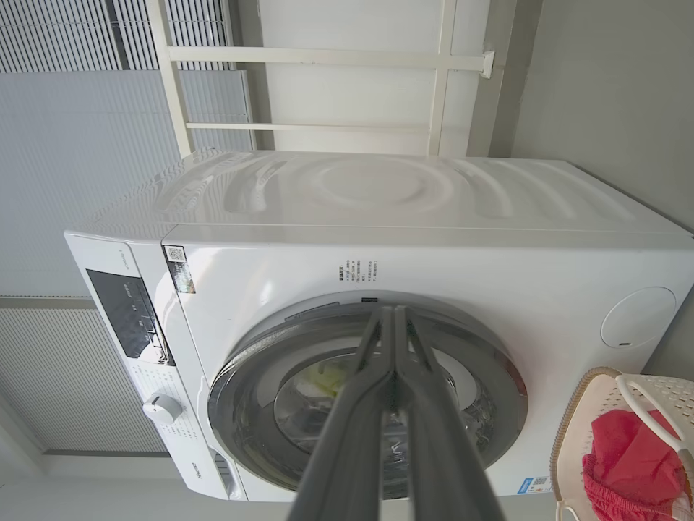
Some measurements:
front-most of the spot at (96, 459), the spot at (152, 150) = the spot at (152, 150)
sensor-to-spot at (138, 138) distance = 1.12 m
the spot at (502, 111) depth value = 0.95 m
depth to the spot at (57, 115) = 1.10 m
